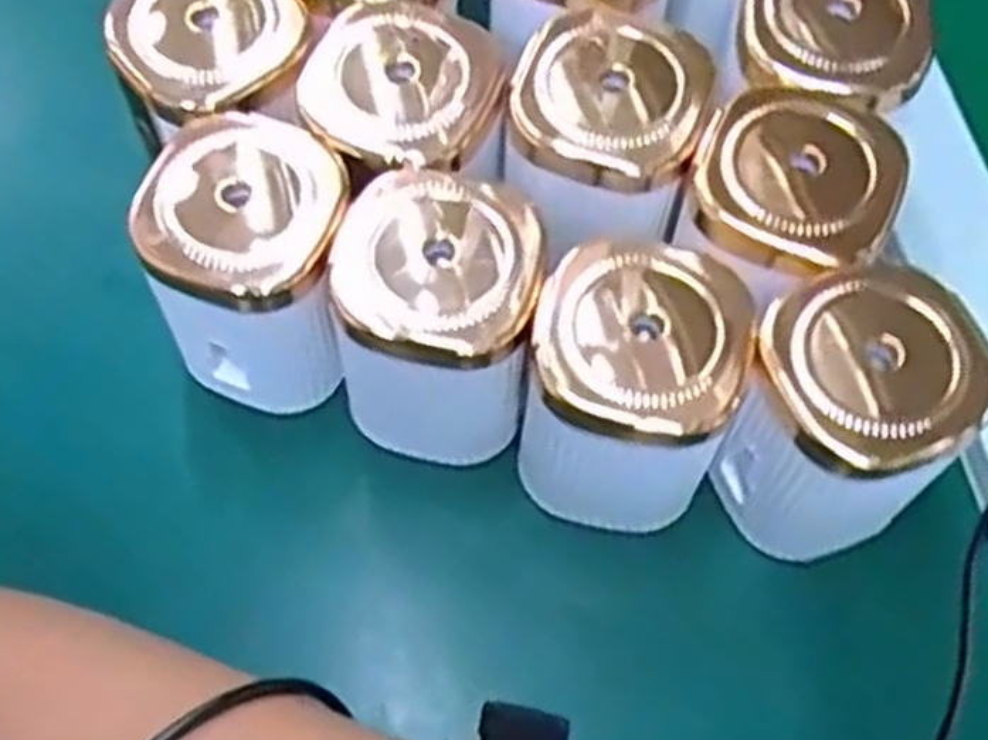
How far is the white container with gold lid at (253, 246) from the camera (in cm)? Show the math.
Endpoints: (239, 112), (239, 404)
Actual span: about 8.6 cm
Apparent span = 404 - 112 = 292 px
Focal length: about 1140 px
Distance = focal length * actual span / apparent span = 1140 * 8.6 / 292 = 33.6 cm
